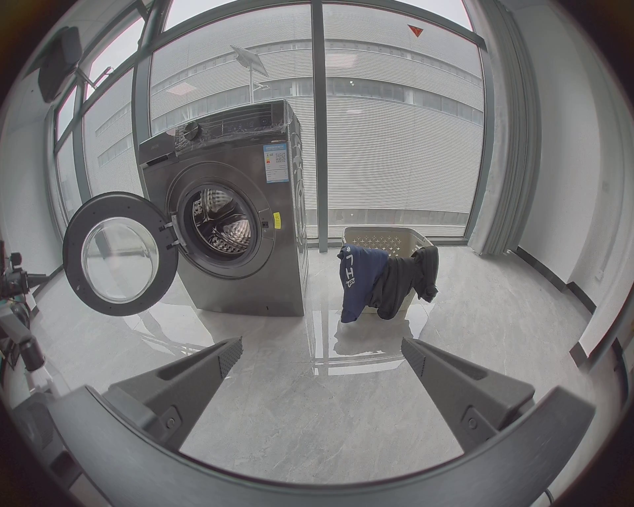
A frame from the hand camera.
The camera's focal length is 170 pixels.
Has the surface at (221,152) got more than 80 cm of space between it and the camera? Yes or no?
No
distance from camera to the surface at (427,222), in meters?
I'd estimate 1.389 m.
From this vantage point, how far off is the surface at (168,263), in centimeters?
Close to 53.2 cm.
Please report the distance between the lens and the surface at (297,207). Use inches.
Estimated at 22.6 in.
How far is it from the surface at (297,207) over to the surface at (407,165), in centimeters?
They're about 109.1 cm apart.
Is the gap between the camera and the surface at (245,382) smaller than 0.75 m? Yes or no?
Yes
